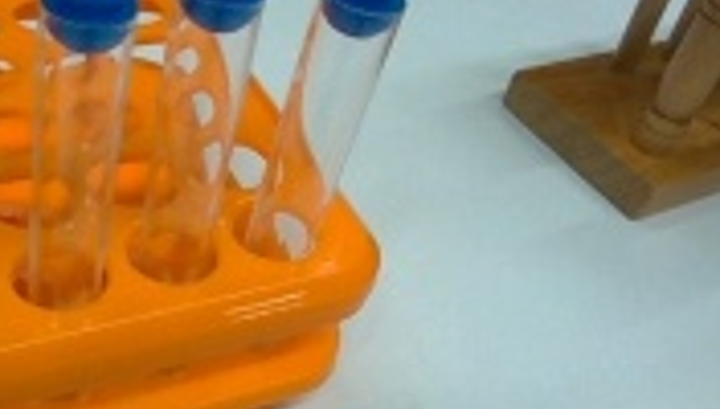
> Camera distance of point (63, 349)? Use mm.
151 mm
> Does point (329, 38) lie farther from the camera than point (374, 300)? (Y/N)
N
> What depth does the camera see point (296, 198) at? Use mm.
171 mm
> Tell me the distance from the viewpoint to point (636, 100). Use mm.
329 mm
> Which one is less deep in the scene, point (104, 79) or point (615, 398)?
point (104, 79)
